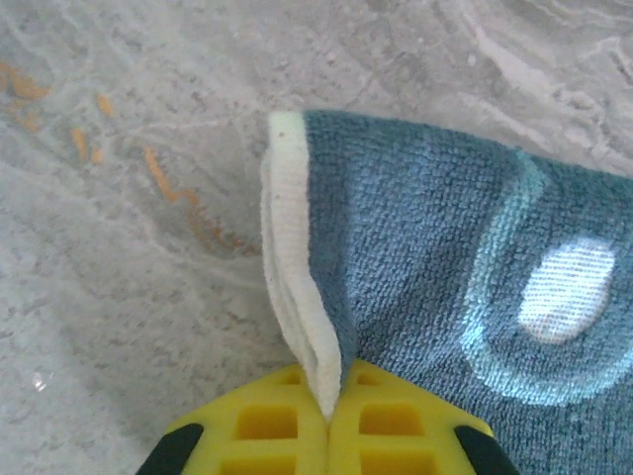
How far back from the lens is the dark slate-blue towel at pixel 445,248?
Options: 4.4 cm | 8.7 cm
Answer: 8.7 cm
i need the depth for pixel 122,169
Options: 8.2 cm | 5.1 cm
Answer: 8.2 cm
How far away does pixel 509,255 sit from the point where this was shot?
Options: 18.9 cm | 40.2 cm | 8.8 cm
Answer: 8.8 cm
Please report the distance between the lens and pixel 432,151.
Options: 12.2 cm | 8.3 cm
Answer: 8.3 cm
Between pixel 568,117 and pixel 288,329, which is further from where the shot was taken?
Options: pixel 288,329 | pixel 568,117
Answer: pixel 568,117
